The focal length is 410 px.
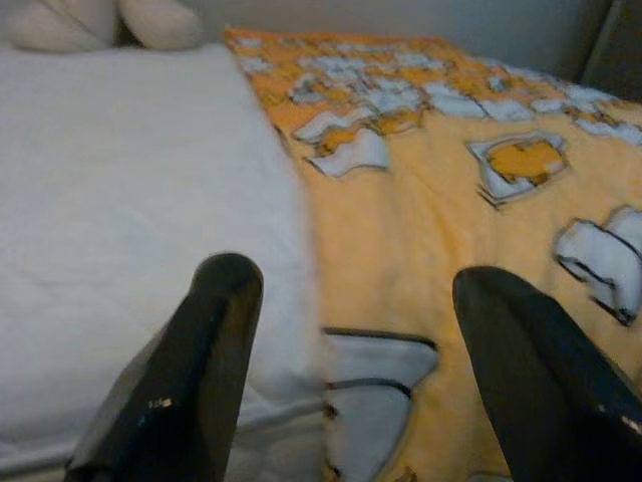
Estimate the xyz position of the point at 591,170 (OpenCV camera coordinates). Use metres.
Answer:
(0.364, -0.101, 0.553)

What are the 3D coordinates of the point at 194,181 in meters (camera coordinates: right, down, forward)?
(-0.161, -0.077, 0.501)

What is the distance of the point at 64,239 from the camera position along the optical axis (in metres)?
0.395

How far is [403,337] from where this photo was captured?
13.71 inches

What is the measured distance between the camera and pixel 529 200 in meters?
0.464

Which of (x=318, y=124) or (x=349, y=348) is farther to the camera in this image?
(x=318, y=124)

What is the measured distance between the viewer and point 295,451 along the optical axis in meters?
0.347

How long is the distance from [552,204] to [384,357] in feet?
0.911

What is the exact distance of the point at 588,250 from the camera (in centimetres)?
41.4

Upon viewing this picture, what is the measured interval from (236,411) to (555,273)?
393 mm

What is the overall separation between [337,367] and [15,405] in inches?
9.22

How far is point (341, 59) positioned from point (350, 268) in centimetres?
87.3

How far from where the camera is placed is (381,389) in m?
0.349

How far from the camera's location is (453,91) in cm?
86.2

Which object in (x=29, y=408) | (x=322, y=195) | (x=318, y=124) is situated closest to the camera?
(x=29, y=408)

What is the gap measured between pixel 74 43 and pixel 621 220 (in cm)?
120.4

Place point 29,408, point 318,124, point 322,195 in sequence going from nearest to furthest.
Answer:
point 29,408 → point 322,195 → point 318,124

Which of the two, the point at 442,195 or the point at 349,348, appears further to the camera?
the point at 442,195

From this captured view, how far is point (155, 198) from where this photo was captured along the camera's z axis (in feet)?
1.527

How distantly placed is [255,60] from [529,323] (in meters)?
1.087

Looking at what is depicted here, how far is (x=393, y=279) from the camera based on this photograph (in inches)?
14.18

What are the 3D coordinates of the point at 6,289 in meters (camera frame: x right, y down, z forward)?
(-0.267, 0.038, 0.339)

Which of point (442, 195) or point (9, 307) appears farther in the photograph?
point (442, 195)
